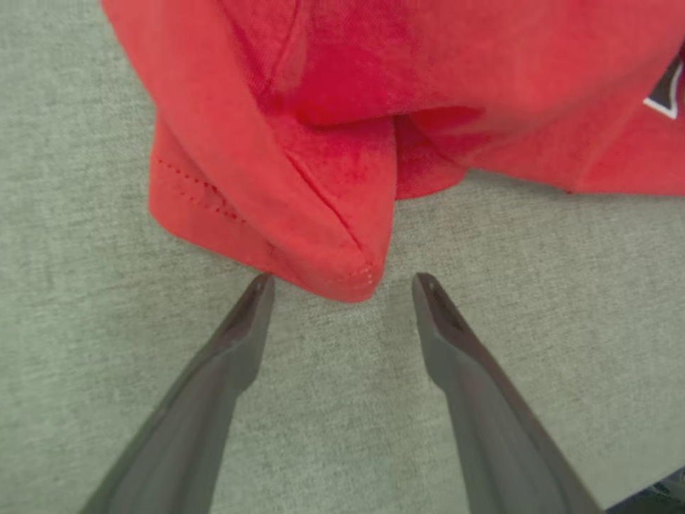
**How far does the spot at [176, 286] lie from the point of view of this shot? Roughly is fine.**
9 centimetres

**How far is the spot at [19, 193] located from the spot at [679, 454]? Roughly is fine.**
24 centimetres

**The spot at [250, 305] — depth? Roughly is fine.**
9 centimetres

**Estimate the distance from the camera to the spot at [637, 225]. Roughly is fine.**
13 centimetres

**Give me the range from the camera to the spot at [679, 454]. Roughly is fine.**
13 centimetres

**Please tell me the depth of the spot at [123, 411] as seen from the camera. Roughly is fine.**
9 centimetres

